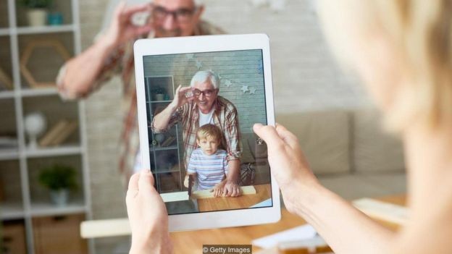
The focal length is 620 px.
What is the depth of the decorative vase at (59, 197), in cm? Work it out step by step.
Edges: (50, 195), (69, 195)
Actual size ≈ 11.8 cm
Apparent size = 69 - 50 = 19 px
Distance = focal length * actual size / apparent size = 620 * 11.8 / 19 = 385.1 cm
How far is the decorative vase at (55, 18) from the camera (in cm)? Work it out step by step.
Edges: (47, 18), (63, 18)
Actual size ≈ 9.8 cm
Apparent size = 63 - 47 = 16 px
Distance = focal length * actual size / apparent size = 620 * 9.8 / 16 = 379.8 cm
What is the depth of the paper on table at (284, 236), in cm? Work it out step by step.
Edges: (252, 244), (314, 229)
Actual size ≈ 18.6 cm
Apparent size = sqrt((314 - 252)^2 + (244 - 229)^2) = 64 px
Distance = focal length * actual size / apparent size = 620 * 18.6 / 64 = 180.2 cm
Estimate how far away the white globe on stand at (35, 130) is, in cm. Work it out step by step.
Edges: (31, 113), (36, 147)
Actual size ≈ 21.9 cm
Apparent size = sqrt((36 - 31)^2 + (147 - 113)^2) = 34 px
Distance = focal length * actual size / apparent size = 620 * 21.9 / 34 = 399.4 cm
